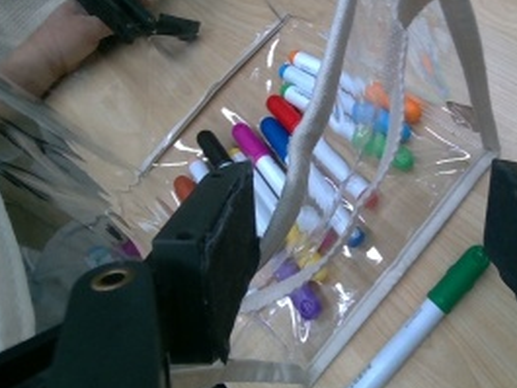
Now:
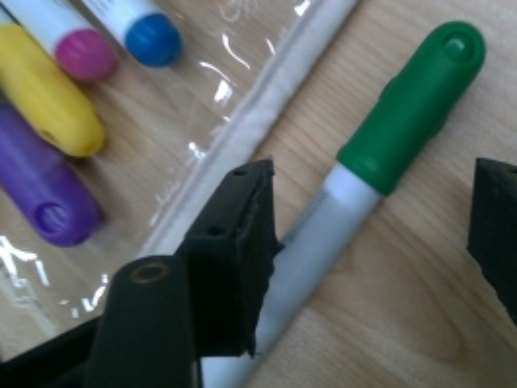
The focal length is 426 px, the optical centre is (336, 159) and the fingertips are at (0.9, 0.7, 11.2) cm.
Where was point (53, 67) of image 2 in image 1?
[309, 243]
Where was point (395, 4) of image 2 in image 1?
[457, 231]
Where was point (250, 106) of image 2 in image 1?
[392, 269]
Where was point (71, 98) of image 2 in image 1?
[315, 256]
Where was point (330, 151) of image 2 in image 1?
[424, 292]
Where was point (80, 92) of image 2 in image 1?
[319, 254]
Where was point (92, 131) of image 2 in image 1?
[321, 272]
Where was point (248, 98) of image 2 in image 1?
[391, 266]
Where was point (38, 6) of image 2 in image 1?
[306, 218]
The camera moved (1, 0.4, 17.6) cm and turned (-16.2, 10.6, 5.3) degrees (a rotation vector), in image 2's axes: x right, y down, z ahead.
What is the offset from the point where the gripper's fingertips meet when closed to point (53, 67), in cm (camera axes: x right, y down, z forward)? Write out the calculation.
Same point in image 1: (309, 243)
Lens distortion: small
With the camera's turn undone = (309, 243) rotated by (16.2, -10.6, -5.3) degrees = (231, 128)
Parallax in x = 231 - 53 = 178 px
Pixels from centre = 231 - 336 = -105 px
Depth = (focal length × move right - pixels from centre × move ahead) / parallax = (426 × 1 - (-105) × 17.6) / 178 = (426 - (-1848)) / 178 = 2274 / 178 = 12.8 cm
Right of the camera = (x - centre x) × depth / focal length = (53 - 336) × 12.8 / 426 = -8.5 cm
Down from the camera = (y - centre y) × depth / focal length = (67 - 159) × 12.8 / 426 = -2.8 cm
Offset = (right, down, depth) - fingertips = (-8.5, -2.8, 12.8) - (0.9, 0.7, 11.2) = (-9.4, -3.5, 1.6) cm
Would closing now pinch that exact spot? no
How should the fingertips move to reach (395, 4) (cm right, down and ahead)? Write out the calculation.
Same point in image 1: (457, 231)
Lens distortion: small
With the camera's turn undone = (457, 231) rotated by (16.2, -10.6, -5.3) degrees = (375, 102)
Parallax in y = 102 - 4 = 98 px
Pixels from centre = 102 - 159 = -57 px
Depth = (focal length × move down - pixels from centre × move ahead) / parallax = (426 × 0.4 - (-57) × 17.6) / 98 = (170.4 - (-1003.2)) / 98 = 1173.6 / 98 = 12.0 cm
Right of the camera = (x - centre x) × depth / focal length = (395 - 336) × 12.0 / 426 = 1.7 cm
Down from the camera = (y - centre y) × depth / focal length = (4 - 159) × 12.0 / 426 = -4.4 cm
Offset = (right, down, depth) - fingertips = (1.7, -4.4, 12.0) - (0.9, 0.7, 11.2) = (0.8, -5.1, 0.8) cm
Would closing now pinch that exact spot? no
